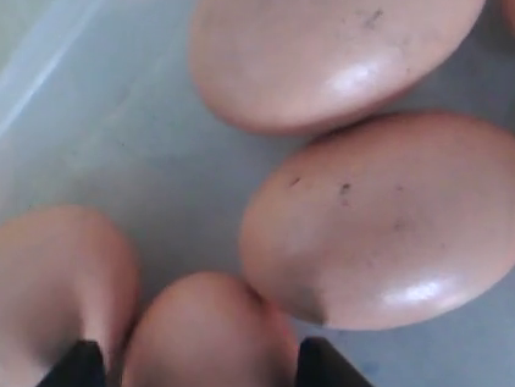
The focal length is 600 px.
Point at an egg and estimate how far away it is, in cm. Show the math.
Pixel: (393, 220)
Endpoints: (355, 126), (428, 317)
Span in pixels = √((428 − 355)² + (317 − 126)²) = 204 px
Real span ≈ 3.7 cm
Distance from the camera = focal length × real span ÷ span in pixels = 600 × 3.7 ÷ 204 = 10.9 cm
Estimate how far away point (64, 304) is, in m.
0.129
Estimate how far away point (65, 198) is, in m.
0.163
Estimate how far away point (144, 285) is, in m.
0.167
